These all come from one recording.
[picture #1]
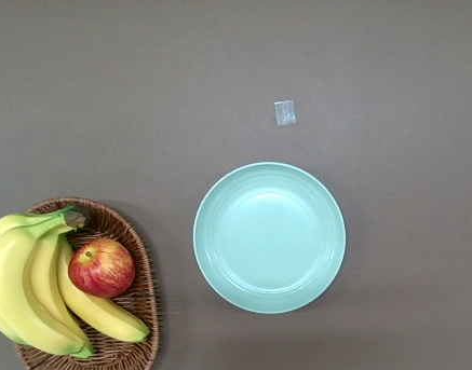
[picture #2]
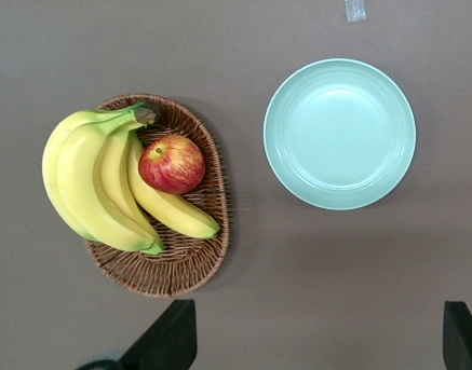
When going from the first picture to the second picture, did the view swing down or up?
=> down
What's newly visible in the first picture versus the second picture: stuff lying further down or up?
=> up
